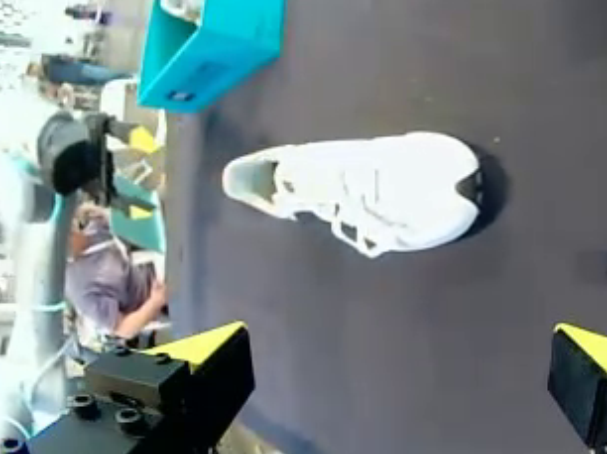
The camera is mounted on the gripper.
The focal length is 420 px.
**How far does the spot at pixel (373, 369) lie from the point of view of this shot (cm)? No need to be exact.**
approx. 46 cm

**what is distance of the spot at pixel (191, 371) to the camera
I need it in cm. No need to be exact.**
approx. 9 cm

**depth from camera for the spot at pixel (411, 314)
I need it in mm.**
approx. 408 mm

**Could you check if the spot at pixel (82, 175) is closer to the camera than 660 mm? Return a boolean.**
true

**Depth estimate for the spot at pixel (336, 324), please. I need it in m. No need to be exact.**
approx. 0.51 m

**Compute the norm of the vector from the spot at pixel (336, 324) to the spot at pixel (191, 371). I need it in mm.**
approx. 436 mm

